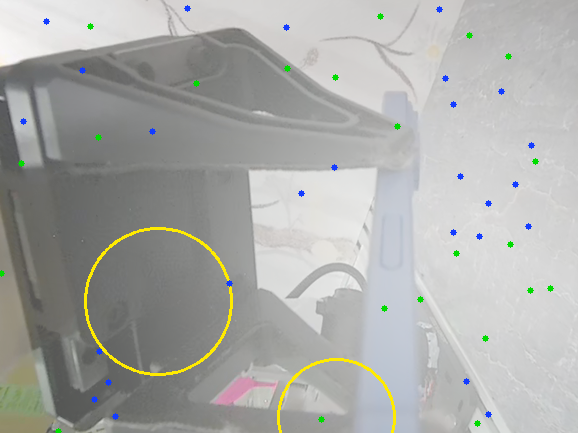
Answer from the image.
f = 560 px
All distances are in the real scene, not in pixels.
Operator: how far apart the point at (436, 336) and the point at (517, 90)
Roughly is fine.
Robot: About 267 millimeters
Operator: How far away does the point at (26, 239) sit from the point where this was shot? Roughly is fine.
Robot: About 159 millimeters
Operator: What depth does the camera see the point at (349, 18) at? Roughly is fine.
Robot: About 792 millimeters
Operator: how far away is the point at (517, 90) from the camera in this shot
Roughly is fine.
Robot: About 575 millimeters
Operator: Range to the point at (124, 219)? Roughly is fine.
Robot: About 169 millimeters
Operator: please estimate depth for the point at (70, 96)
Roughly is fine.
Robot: About 133 millimeters
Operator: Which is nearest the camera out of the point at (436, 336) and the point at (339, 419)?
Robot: The point at (339, 419)
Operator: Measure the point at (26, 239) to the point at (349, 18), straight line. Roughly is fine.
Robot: About 707 millimeters
